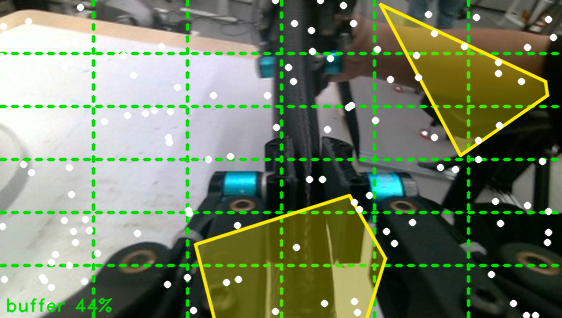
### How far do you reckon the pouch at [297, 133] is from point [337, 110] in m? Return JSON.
{"value_m": 0.302}

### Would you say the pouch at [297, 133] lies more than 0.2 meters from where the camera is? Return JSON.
{"value": false}

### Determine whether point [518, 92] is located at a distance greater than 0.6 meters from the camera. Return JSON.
{"value": false}

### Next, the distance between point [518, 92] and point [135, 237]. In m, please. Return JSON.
{"value_m": 0.428}

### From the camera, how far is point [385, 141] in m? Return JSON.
{"value_m": 1.500}

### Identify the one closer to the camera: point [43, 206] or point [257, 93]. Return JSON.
{"value": "point [43, 206]"}

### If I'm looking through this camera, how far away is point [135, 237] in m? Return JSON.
{"value_m": 0.219}

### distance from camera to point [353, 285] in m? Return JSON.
{"value_m": 0.222}

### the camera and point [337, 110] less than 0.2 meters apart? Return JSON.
{"value": false}

